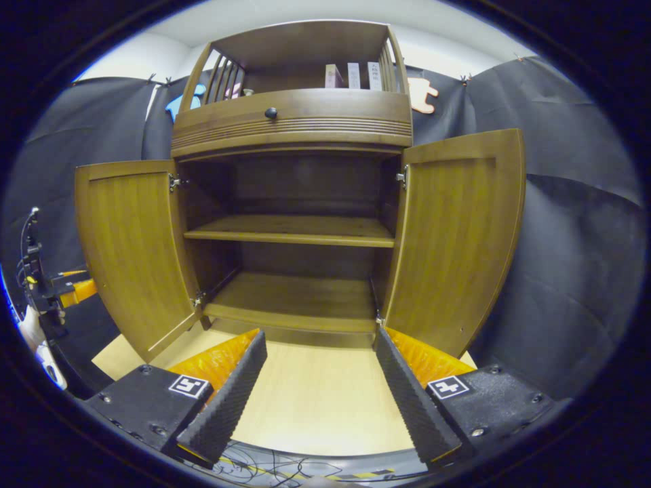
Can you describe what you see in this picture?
A brown wooden cabinet with its two doors open and empty shelves inside stands on a pale wooden surface, with dark curtains around it and my gripper's black and orange fingers in front.
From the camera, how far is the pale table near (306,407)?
The camera is 37.8 centimeters from the pale table near (306,407).
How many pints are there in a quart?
Two pints
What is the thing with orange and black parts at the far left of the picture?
Part of another robot arm or gripper
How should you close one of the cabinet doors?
Push its free edge gently, swinging it on its hinges.
